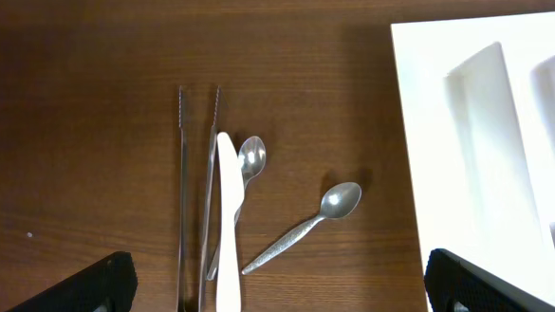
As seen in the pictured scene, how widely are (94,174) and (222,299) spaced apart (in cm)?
18.5

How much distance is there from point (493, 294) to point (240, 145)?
26.7 centimetres

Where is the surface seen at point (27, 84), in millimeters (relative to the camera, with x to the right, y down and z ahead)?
(-288, -82, 358)

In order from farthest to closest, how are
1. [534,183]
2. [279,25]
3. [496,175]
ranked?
[279,25] → [496,175] → [534,183]

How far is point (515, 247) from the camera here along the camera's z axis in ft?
0.810

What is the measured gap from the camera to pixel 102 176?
0.321m

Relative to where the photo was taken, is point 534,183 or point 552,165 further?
point 552,165

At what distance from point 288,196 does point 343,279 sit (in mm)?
90

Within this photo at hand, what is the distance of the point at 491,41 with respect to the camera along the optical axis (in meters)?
0.268

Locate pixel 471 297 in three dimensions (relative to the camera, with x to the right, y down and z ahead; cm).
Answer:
(4.7, 3.4, 7.3)

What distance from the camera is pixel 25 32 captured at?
0.376 metres

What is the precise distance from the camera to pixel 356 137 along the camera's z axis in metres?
0.306

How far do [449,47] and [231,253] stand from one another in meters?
0.275

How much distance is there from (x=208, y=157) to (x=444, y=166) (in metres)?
0.231

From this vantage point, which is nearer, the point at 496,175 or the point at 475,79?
the point at 496,175

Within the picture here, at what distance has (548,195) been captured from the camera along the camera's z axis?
0.273 meters

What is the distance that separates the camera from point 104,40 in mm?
363

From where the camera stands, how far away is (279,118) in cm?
31.8

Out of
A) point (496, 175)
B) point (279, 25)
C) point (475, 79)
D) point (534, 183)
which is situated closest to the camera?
point (534, 183)

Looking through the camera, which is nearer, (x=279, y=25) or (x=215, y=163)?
(x=215, y=163)

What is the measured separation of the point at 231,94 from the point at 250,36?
0.238 feet

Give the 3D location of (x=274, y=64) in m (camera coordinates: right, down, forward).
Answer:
(-0.003, -0.098, 0.334)

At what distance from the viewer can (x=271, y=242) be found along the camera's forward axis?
0.948 ft
